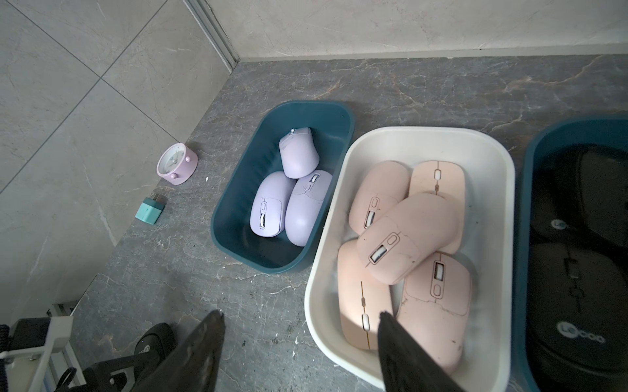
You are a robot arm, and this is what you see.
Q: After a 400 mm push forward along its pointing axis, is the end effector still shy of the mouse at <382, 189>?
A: no
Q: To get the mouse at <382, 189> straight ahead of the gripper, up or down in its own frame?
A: The gripper should go down.
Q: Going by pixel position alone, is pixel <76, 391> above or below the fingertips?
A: Pixel <76, 391> appears below the fingertips in the picture.
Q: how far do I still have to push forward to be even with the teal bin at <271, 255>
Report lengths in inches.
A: 7.6 in in the pointing direction.
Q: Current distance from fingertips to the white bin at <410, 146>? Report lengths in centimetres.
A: The gap is 24.5 cm.
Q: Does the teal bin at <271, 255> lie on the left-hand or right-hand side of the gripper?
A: Left.
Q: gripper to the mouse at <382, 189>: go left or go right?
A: Looks like right.
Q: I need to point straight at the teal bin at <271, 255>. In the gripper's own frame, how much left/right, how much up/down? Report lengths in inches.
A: It's 1.9 in left and 5.2 in down.
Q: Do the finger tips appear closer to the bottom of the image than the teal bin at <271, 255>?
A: Yes.
